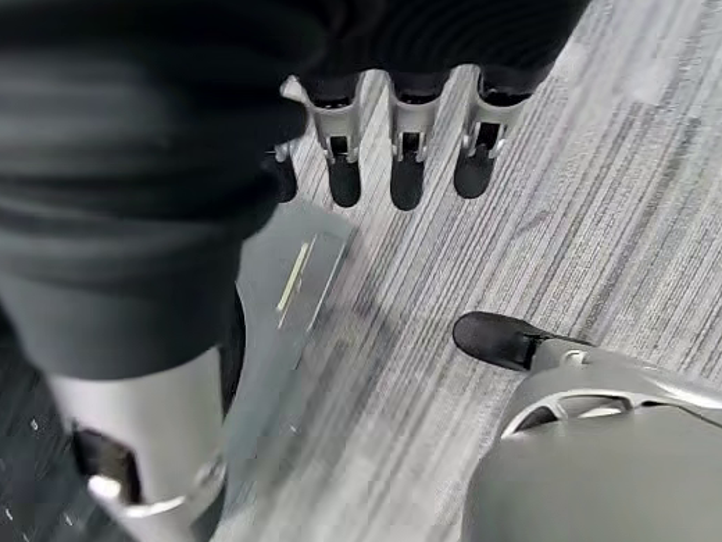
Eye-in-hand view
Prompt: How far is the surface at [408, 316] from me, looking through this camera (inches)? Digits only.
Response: 24.0

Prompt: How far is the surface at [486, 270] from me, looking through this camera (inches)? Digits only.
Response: 23.1

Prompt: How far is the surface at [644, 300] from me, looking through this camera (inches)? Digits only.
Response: 21.2

